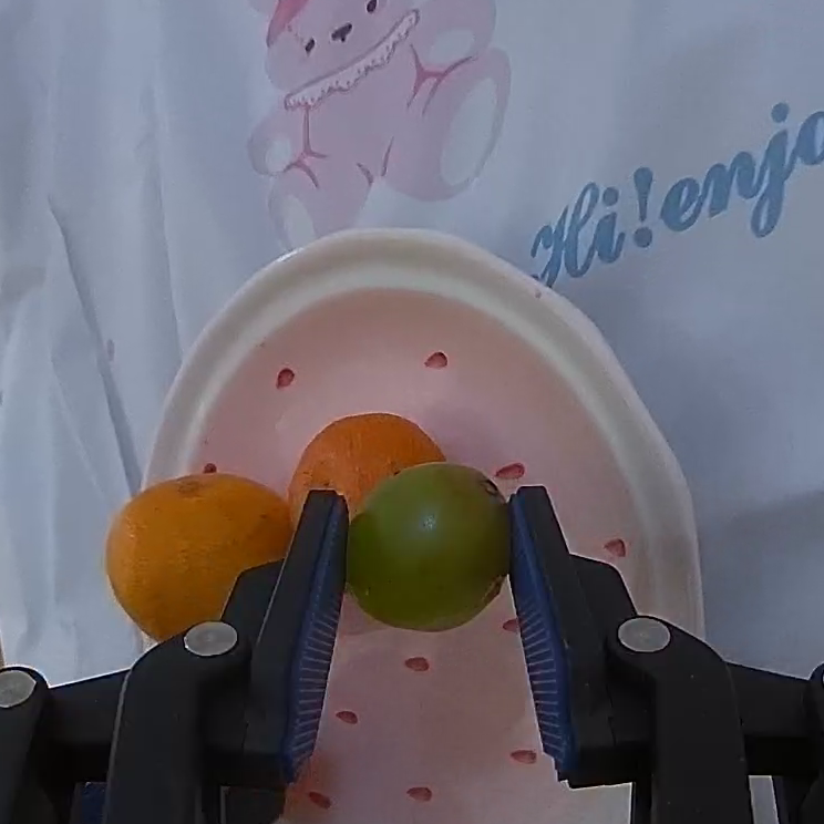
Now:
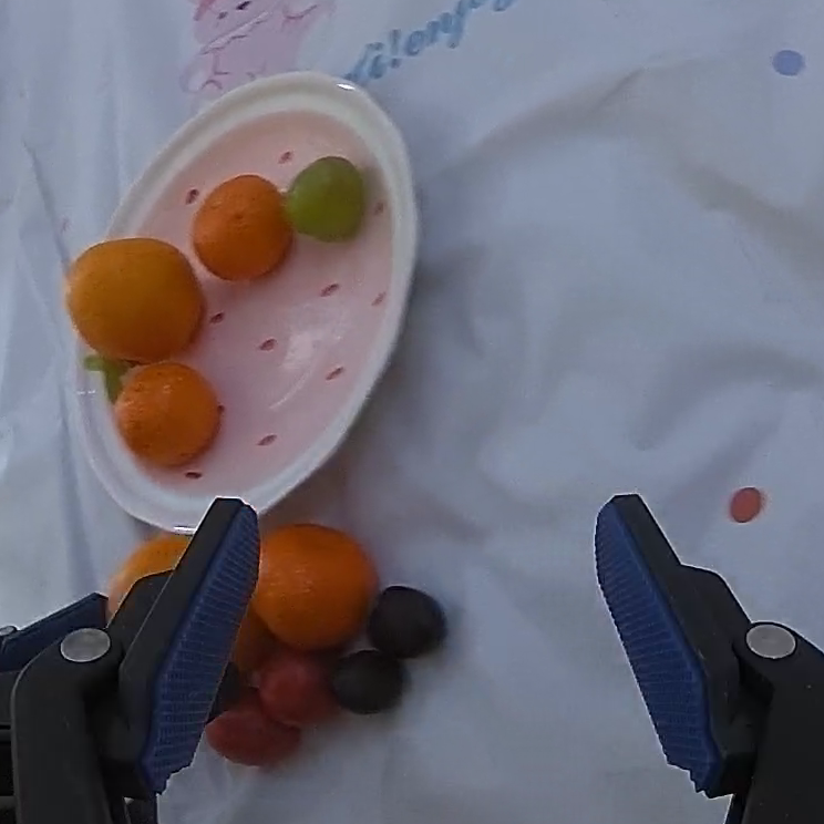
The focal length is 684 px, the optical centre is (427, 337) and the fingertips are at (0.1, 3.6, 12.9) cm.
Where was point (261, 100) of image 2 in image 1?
[381, 263]
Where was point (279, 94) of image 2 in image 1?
[410, 262]
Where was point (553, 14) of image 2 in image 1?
out of view
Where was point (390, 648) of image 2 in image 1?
out of view
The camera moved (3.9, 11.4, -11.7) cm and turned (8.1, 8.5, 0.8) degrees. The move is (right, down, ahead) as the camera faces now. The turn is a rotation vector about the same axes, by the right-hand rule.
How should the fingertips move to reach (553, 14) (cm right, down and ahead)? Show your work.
In image 1: out of view, so can't triangulate
Depth ≈ 23.4 cm
Right of the camera ≈ 4.7 cm
Down from the camera ≈ -12.1 cm
Offset = (right, down, depth) - fingertips = (4.7, -12.1, 23.4) - (0.1, 3.6, 12.9) = (4.6, -15.7, 10.5) cm
Would the fingertips close on that exact spot? no
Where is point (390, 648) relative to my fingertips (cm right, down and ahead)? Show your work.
In image 1: out of view, so can't triangulate
Depth ≈ 19.7 cm
Right of the camera ≈ -1.2 cm
Down from the camera ≈ 9.7 cm
Offset = (right, down, depth) - fingertips = (-1.2, 9.7, 19.7) - (0.1, 3.6, 12.9) = (-1.3, 6.1, 6.8) cm
Would the fingertips close on that exact spot? no
